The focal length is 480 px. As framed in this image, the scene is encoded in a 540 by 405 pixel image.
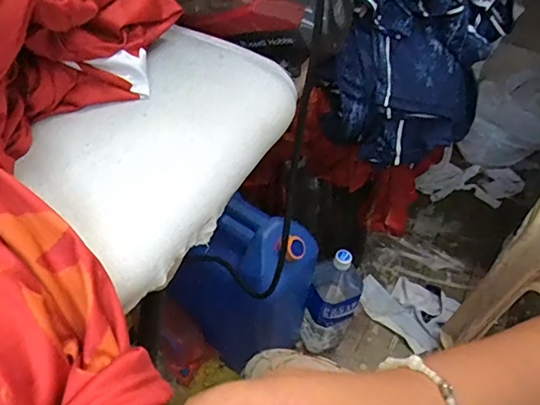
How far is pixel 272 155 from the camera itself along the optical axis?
3.294ft

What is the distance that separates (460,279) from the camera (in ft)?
3.999

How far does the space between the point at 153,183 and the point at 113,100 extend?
0.335 feet

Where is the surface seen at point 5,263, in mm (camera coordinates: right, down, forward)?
(-151, 35, 274)

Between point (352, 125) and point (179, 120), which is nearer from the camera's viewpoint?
point (179, 120)

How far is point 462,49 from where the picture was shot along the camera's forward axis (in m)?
0.774

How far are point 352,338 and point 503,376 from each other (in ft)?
2.940

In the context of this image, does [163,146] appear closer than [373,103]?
Yes

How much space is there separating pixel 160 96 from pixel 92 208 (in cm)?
13.0

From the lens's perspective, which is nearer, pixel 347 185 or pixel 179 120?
pixel 179 120

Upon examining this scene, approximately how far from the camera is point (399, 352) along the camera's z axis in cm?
109.5

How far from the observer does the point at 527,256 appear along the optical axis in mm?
784

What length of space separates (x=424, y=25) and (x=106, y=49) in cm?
51.8

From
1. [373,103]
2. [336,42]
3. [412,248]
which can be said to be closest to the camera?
[336,42]

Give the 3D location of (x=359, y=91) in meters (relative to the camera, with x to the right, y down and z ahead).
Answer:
(0.139, -0.173, 0.750)

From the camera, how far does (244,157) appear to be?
1.404ft

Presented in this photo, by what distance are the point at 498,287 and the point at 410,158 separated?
10.97 inches

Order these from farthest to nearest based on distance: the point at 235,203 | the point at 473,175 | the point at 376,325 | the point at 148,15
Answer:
the point at 473,175 → the point at 376,325 → the point at 235,203 → the point at 148,15

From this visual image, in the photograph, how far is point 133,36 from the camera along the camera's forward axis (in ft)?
1.427

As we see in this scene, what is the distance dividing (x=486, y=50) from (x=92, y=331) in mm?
780

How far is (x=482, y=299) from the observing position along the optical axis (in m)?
0.903

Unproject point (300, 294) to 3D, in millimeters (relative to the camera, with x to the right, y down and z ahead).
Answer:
(62, 188, 978)

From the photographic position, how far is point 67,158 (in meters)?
0.378
